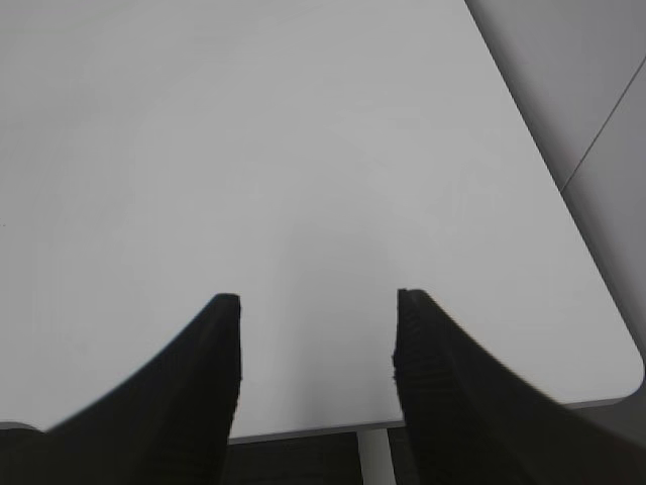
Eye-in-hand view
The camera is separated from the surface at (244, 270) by 414 mm.
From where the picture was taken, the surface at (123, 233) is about 432 mm away.
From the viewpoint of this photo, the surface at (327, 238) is 434 mm away.
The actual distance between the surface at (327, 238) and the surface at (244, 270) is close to 77 mm.
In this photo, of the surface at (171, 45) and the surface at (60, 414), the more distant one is the surface at (171, 45).
